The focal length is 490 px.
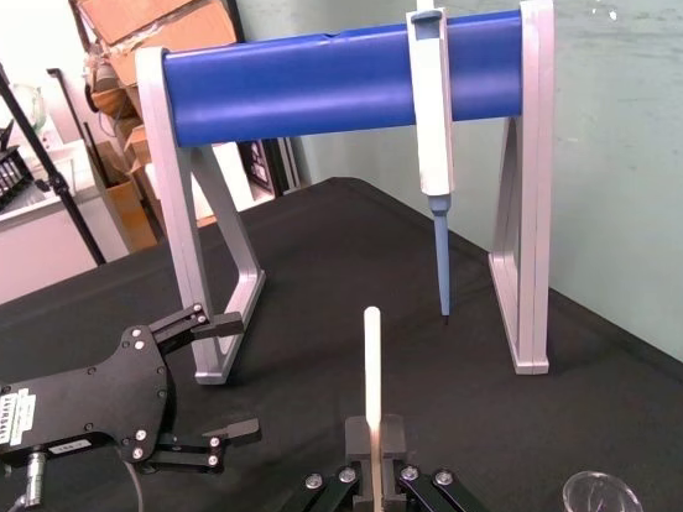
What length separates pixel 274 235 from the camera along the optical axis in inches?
25.77

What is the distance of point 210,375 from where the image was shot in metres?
0.434

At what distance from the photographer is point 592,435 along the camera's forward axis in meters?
0.352

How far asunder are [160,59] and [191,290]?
0.181 metres

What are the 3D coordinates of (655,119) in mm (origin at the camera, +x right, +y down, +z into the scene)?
(393, -171, 601)

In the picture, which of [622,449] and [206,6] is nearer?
[622,449]

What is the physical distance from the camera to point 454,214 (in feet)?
3.437

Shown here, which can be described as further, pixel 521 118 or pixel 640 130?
pixel 640 130

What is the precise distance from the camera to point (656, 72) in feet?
1.895

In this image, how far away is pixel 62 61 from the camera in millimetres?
2116

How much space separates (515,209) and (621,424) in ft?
0.609

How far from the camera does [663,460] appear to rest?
33.0cm

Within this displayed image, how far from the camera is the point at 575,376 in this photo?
39.7cm

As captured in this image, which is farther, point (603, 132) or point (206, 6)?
point (206, 6)

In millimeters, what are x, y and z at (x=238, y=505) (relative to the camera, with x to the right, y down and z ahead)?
(-74, 178, 347)

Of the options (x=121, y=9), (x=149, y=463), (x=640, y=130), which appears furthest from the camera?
(x=121, y=9)

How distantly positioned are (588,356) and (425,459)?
17.2 cm

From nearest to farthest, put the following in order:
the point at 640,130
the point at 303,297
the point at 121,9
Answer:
the point at 303,297 < the point at 640,130 < the point at 121,9

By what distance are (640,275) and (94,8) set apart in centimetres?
156.9

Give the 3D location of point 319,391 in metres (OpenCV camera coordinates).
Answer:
(-0.019, 0.117, 0.422)

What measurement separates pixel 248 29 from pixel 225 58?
4.683 ft

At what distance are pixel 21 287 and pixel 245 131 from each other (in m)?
0.980

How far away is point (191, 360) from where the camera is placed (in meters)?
0.479
